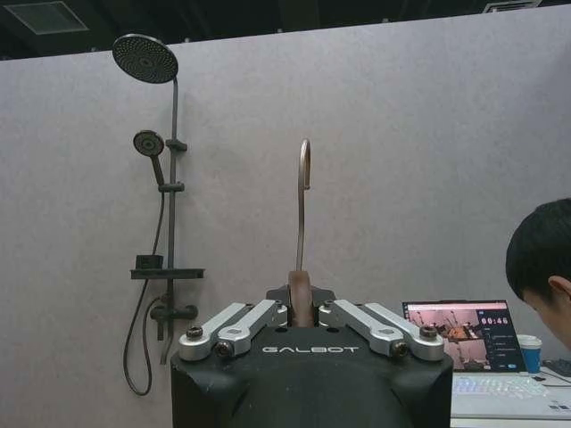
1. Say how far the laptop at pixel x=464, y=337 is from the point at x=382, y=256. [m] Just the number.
0.40
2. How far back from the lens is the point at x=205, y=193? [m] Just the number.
1.51
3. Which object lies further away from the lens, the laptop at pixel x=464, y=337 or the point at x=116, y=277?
point at x=116, y=277
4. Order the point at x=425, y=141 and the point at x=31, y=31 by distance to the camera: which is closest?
point at x=425, y=141
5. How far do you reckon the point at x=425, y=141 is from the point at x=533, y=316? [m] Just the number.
0.78
